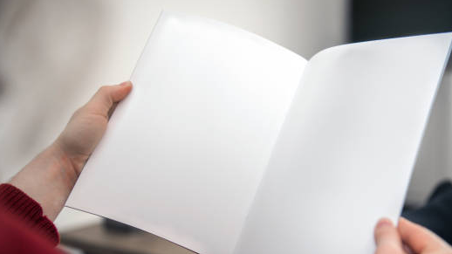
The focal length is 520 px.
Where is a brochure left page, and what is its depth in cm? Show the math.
Location: (192, 134)
Endpoints: (141, 229), (248, 33)
Size in the image = sqrt((248 - 141)^2 + (229 - 33)^2) = 223 px
Actual size: about 26.2 cm
Depth = focal length * actual size / size in the image = 520 * 26.2 / 223 = 61.1 cm
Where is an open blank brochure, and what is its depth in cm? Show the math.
Location: (265, 146)
Endpoints: (85, 167), (422, 127)
Size in the image = sqrt((422 - 85)^2 + (167 - 127)^2) = 339 px
Actual size: about 37.8 cm
Depth = focal length * actual size / size in the image = 520 * 37.8 / 339 = 58.0 cm
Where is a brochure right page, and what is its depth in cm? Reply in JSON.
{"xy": [343, 157], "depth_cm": 53.3}
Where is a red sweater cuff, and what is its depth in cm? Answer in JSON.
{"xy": [26, 210], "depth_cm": 59.0}
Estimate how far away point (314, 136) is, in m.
0.559
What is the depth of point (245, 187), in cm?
58.6
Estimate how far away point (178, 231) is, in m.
0.572
